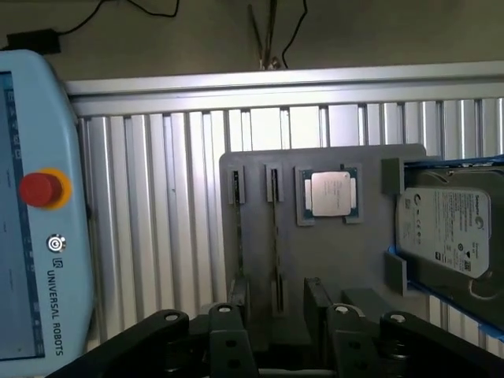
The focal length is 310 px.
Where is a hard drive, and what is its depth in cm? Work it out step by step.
Location: (450, 206)
Opposite edges: (450, 162), (450, 302)
Size in pixels = 302 - 162 = 140 px
Actual size ~ 10.5 cm
Depth = focal length * actual size / size in pixels = 310 * 10.5 / 140 = 23.2 cm
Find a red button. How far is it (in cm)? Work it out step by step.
Location: (41, 189)
Opposite edges: (40, 173), (40, 206)
Size in pixels = 206 - 173 = 33 px
Actual size ~ 2.7 cm
Depth = focal length * actual size / size in pixels = 310 * 2.7 / 33 = 25.4 cm
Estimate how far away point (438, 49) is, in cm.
110.3
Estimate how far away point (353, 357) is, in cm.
7.6
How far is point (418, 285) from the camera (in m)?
0.272
